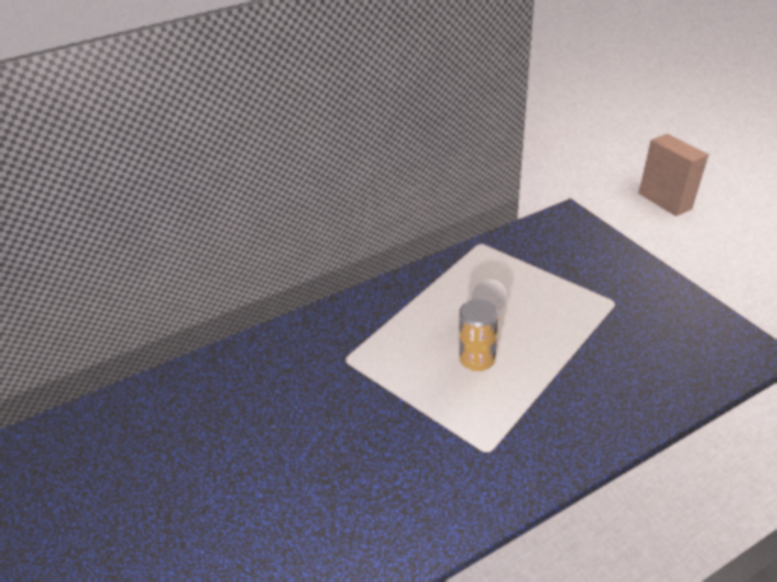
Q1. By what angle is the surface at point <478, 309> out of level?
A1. 0°

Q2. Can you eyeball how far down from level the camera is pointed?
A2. 42°

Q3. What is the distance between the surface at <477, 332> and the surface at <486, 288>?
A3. 15.9 cm

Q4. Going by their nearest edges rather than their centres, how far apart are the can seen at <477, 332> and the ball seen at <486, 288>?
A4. 6.7 cm

